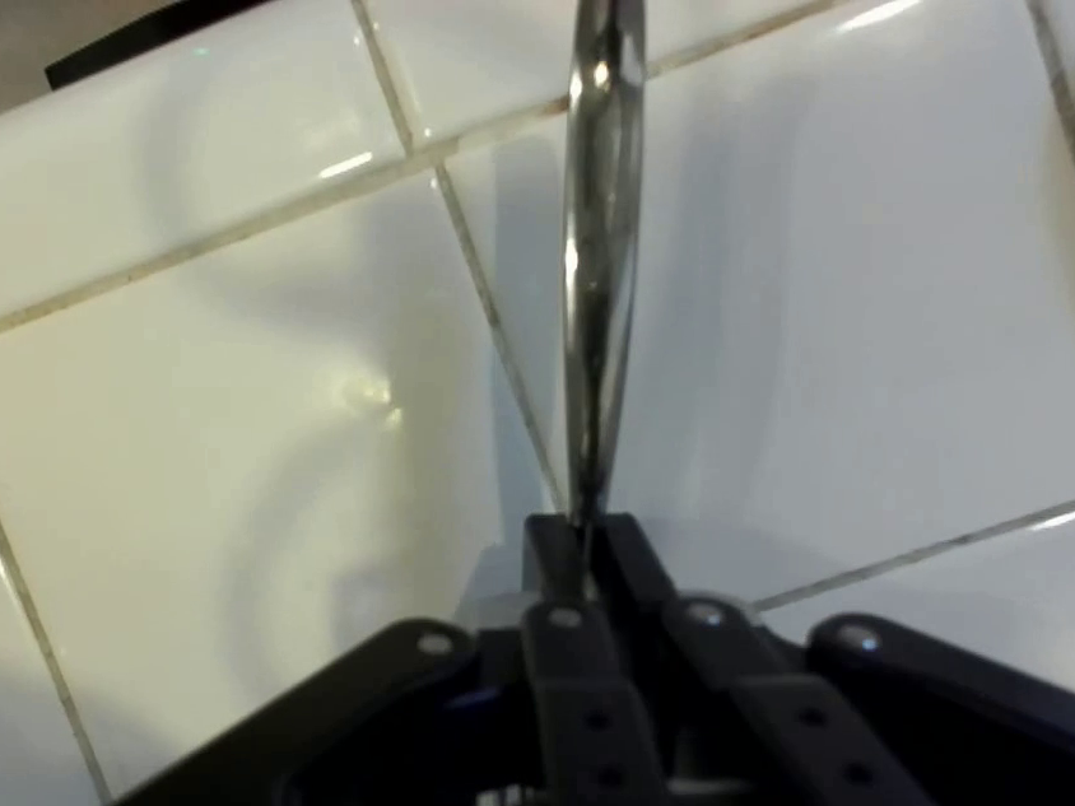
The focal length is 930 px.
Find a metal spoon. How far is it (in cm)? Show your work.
Position in the image: (604, 255)
Opposite edges: (563, 261), (636, 265)
Span in pixels = sqrt((636 - 563)^2 + (265 - 261)^2) = 73 px
Actual span ≈ 1.2 cm
Distance from the camera = focal length * actual span / span in pixels = 930 * 1.2 / 73 = 15.3 cm
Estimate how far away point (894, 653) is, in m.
0.116
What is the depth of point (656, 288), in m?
0.183
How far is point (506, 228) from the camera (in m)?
0.183
